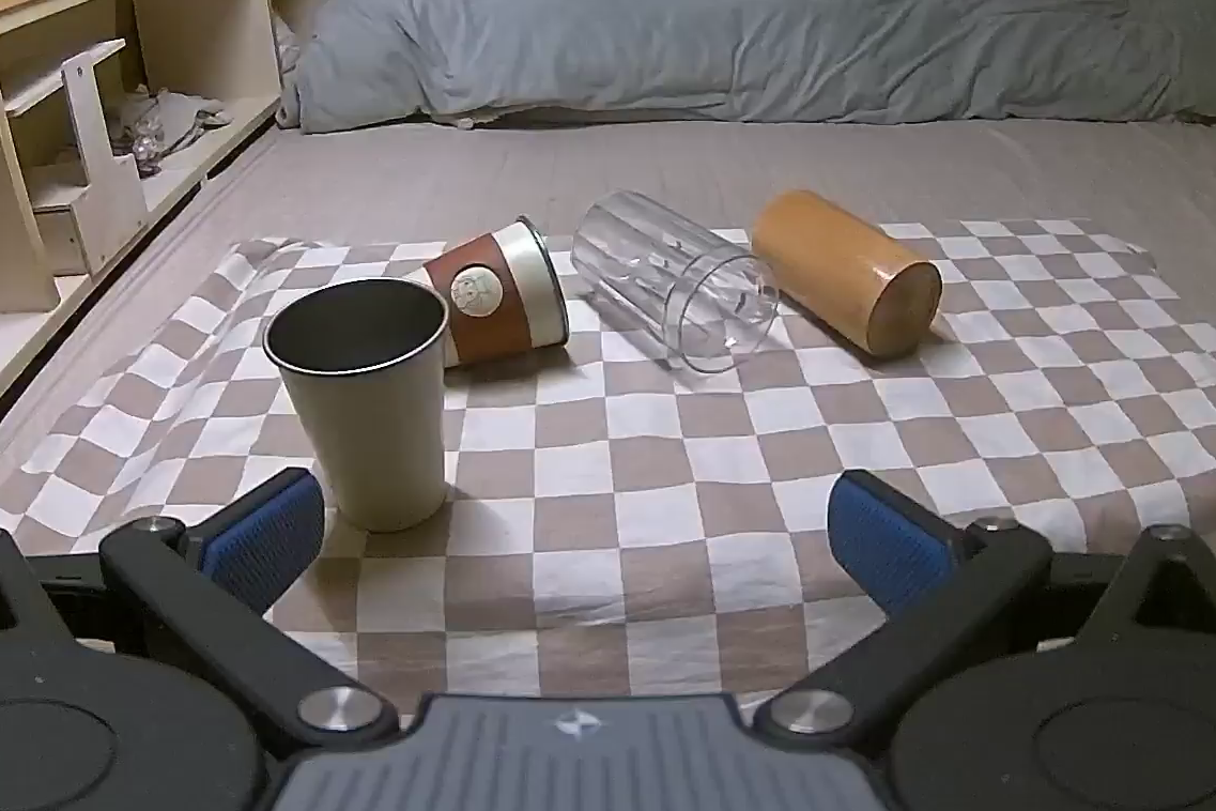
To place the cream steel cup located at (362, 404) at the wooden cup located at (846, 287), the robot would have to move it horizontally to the right in the image.
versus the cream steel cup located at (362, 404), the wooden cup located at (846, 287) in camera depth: farther
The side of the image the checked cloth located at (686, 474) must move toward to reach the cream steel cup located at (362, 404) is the left.
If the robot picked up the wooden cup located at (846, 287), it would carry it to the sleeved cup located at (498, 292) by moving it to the left in the frame.
